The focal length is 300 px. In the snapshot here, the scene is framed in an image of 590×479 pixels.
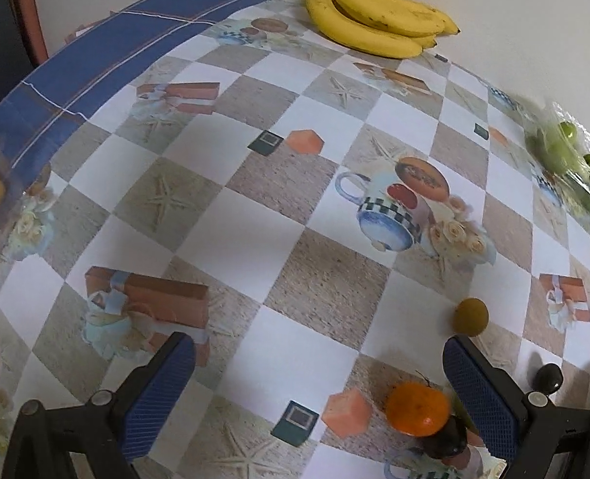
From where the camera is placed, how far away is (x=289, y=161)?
23.0 cm

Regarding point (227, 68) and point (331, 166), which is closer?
point (331, 166)

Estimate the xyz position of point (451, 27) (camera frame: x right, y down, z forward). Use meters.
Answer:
(0.216, -0.308, 0.304)

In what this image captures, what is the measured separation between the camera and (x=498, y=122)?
305 mm

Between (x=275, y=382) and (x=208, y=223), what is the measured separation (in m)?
0.113

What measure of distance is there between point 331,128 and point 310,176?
58 millimetres

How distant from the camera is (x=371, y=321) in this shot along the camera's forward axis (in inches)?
7.21

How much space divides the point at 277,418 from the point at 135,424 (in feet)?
0.359

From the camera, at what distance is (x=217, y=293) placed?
181 mm

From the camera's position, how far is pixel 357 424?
0.153 meters

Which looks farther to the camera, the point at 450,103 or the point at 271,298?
the point at 450,103

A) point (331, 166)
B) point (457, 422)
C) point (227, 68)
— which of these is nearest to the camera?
point (457, 422)

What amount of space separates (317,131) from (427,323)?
0.179 m

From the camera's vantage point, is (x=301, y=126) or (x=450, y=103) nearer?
(x=301, y=126)

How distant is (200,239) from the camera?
195 millimetres

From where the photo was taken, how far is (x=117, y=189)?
0.205m

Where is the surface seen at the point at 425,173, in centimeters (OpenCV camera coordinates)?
(11.5, -5.9, 24.1)

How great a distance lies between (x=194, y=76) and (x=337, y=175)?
0.192m

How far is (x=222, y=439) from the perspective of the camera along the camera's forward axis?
0.142 meters

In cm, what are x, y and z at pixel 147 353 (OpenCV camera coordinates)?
(-9.3, 7.0, 15.9)

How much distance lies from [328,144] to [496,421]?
22.7 cm

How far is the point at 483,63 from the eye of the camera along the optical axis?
1.104ft

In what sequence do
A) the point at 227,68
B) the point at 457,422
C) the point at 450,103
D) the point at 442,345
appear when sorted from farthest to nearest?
the point at 450,103 > the point at 227,68 > the point at 442,345 > the point at 457,422
